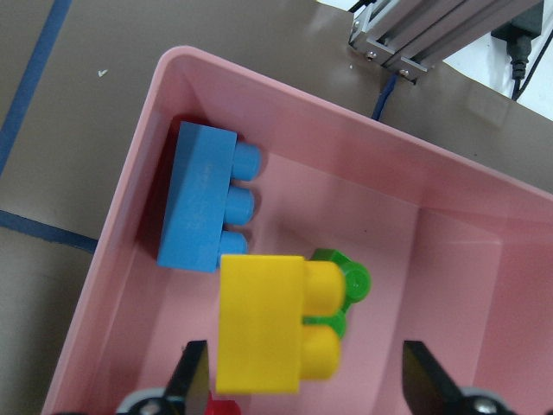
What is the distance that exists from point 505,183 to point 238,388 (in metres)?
0.184

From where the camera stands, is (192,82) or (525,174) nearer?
(192,82)

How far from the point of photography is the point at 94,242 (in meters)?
0.285

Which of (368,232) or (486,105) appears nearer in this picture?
(368,232)

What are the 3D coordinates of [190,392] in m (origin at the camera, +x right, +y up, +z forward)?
(-0.027, -0.053, 0.116)

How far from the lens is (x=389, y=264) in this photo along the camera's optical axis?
33.9cm

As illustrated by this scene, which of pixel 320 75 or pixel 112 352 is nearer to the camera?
pixel 112 352

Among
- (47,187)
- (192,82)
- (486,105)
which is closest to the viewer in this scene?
(192,82)

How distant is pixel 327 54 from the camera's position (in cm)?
32.5

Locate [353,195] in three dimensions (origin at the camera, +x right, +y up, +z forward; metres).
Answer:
(0.057, 0.009, 0.329)

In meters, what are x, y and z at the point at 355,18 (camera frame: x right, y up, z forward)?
(0.058, 0.152, 0.327)

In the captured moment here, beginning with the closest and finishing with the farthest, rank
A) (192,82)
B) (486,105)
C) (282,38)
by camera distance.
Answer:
(192,82), (282,38), (486,105)

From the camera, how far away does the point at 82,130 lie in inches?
11.05

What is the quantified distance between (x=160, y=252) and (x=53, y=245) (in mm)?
82

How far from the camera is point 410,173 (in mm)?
265

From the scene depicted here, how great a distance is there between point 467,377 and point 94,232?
1.092 feet

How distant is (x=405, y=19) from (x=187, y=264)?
21.9 centimetres

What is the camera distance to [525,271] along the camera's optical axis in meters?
0.336

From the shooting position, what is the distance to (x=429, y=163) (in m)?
0.238

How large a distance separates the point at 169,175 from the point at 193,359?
17.9cm

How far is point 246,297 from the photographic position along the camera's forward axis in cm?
18.0

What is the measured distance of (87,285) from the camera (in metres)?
0.181

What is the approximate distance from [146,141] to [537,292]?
310 millimetres
